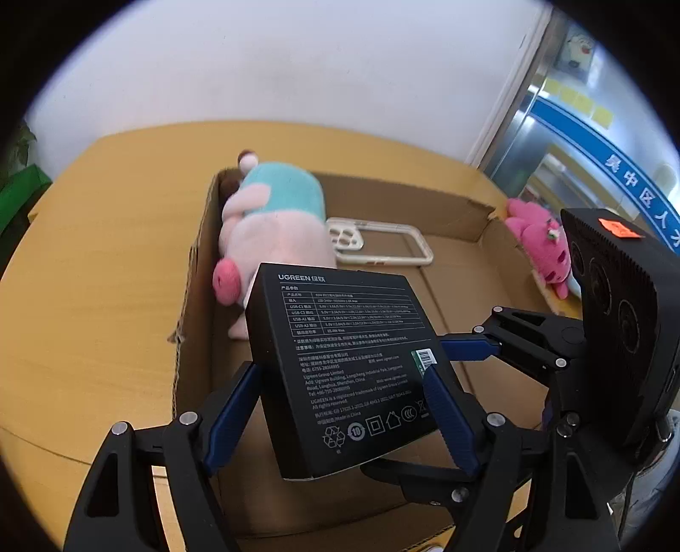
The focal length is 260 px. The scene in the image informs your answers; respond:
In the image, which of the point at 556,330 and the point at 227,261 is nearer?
the point at 556,330

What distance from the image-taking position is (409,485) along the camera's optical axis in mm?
84

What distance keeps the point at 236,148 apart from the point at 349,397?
514 mm

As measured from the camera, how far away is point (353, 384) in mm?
101

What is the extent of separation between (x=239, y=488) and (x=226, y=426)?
12.2cm

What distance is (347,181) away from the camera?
11.54 inches

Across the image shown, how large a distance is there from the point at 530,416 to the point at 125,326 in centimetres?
46.0

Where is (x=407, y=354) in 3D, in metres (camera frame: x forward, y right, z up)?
(0.122, 0.032, -0.029)

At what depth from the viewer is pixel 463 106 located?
24.26 inches

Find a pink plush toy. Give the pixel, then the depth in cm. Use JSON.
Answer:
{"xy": [540, 246], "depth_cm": 40.2}

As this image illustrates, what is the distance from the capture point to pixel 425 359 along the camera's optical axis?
0.125 m

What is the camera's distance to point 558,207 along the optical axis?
60.7cm

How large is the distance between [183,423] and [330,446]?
0.171 feet

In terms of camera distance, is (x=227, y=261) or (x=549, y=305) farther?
(x=549, y=305)

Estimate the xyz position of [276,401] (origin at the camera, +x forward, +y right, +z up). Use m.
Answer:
(0.098, -0.026, -0.043)

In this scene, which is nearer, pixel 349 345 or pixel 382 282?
pixel 349 345

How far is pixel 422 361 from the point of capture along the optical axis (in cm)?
12.4

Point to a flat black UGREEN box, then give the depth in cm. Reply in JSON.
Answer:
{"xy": [340, 365], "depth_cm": 10.3}

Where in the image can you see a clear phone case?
[378,242]

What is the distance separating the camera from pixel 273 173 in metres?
0.204

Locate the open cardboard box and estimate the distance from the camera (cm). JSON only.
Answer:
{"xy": [194, 293], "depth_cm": 14.9}

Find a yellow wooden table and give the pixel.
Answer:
(98, 255)
